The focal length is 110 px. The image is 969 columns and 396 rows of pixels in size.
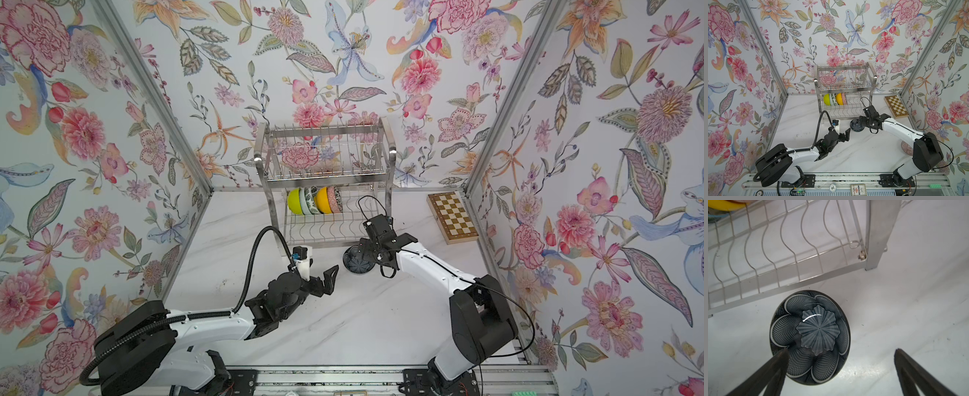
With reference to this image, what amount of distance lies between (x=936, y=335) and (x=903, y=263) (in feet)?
0.374

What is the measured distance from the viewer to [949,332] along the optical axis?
0.530ft

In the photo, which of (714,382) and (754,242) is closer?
(754,242)

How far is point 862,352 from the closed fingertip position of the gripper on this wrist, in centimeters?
10.9

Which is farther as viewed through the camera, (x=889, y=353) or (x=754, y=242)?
(x=754, y=242)

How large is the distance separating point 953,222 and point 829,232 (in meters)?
0.193

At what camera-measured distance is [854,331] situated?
19.3 cm

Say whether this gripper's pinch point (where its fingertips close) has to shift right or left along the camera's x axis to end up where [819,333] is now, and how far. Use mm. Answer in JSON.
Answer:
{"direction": "left", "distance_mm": 33}

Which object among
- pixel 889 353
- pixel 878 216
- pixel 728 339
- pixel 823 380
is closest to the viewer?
pixel 878 216

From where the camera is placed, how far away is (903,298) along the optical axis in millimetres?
175

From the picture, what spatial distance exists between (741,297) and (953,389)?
1.338ft

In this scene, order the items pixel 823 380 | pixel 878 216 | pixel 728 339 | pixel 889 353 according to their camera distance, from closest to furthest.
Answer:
pixel 878 216, pixel 823 380, pixel 889 353, pixel 728 339

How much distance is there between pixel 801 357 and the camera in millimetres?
173

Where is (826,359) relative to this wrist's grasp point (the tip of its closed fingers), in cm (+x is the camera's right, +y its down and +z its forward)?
(-1.8, 4.0, 7.3)

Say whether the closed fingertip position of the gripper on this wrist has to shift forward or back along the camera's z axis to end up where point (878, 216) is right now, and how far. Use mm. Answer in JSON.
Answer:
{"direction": "back", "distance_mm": 27}

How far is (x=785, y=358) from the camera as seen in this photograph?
0.094 meters

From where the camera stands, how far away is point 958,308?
0.521ft

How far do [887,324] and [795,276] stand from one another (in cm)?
18.8

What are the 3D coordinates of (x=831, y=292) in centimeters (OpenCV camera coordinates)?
(-1.3, -1.0, 20.3)

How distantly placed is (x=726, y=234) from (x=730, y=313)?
0.167m

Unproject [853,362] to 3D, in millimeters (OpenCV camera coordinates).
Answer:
(26, 103, 194)

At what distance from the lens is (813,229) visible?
0.201 m

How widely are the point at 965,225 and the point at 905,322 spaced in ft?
0.529

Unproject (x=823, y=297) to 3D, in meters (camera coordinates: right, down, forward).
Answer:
(-0.020, -0.002, 0.148)

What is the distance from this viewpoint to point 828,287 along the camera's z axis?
0.204 m

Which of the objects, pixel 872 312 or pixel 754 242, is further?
pixel 754 242

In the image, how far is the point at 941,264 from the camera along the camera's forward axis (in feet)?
0.534
